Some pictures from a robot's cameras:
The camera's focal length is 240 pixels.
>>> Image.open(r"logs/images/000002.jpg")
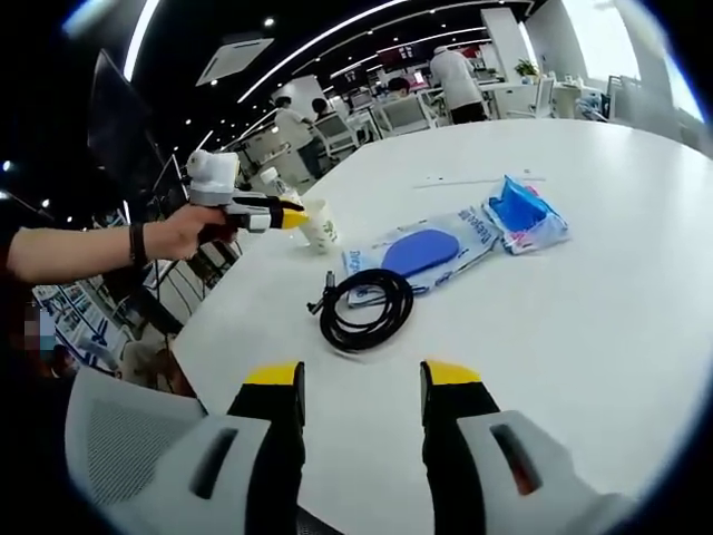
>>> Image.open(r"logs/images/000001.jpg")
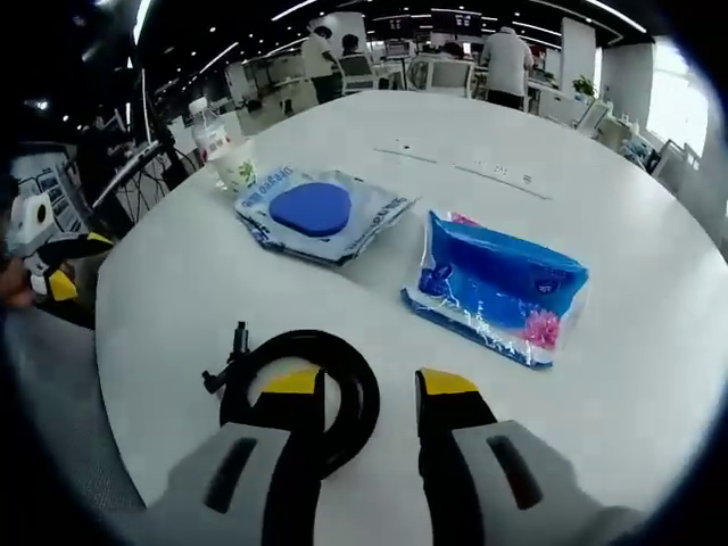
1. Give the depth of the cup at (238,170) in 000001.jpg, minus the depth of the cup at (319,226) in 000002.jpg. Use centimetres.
-12.0
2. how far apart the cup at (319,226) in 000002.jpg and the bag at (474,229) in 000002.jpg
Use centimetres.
25.1
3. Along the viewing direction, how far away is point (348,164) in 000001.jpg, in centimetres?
33.4
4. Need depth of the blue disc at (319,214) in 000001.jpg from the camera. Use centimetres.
24.2
